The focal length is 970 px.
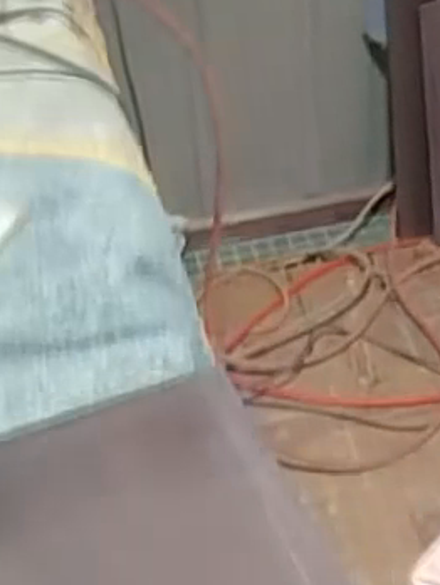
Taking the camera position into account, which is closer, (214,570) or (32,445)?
(214,570)

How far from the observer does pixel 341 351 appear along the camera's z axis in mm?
1749

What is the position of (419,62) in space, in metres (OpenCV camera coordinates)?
(0.385, -0.445, 1.843)

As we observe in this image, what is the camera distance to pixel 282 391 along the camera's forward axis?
5.521 ft

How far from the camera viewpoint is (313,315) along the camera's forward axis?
1.80 m

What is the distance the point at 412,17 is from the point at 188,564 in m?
1.46

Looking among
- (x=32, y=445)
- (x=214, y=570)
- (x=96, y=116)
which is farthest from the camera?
(x=96, y=116)

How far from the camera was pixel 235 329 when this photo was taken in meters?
1.83

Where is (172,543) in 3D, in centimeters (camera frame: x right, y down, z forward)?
(-2.5, 13.3, 52.0)

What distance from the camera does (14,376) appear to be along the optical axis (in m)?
0.65

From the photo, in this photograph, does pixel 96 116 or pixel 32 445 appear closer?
pixel 32 445

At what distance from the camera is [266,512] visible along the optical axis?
541 mm

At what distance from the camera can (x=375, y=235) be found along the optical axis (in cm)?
205.0

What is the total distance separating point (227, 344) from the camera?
5.855 feet

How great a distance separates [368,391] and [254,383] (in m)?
0.20

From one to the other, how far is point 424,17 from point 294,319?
2.003 feet

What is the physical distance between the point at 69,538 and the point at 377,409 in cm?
116.7

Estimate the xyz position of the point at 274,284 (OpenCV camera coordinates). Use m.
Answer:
(0.110, -0.018, 1.932)

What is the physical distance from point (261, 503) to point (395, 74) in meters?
1.44

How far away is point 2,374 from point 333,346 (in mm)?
1167

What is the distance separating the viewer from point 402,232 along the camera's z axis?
2.07m

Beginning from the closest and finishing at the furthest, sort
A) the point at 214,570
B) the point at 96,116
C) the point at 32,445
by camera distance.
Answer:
the point at 214,570, the point at 32,445, the point at 96,116
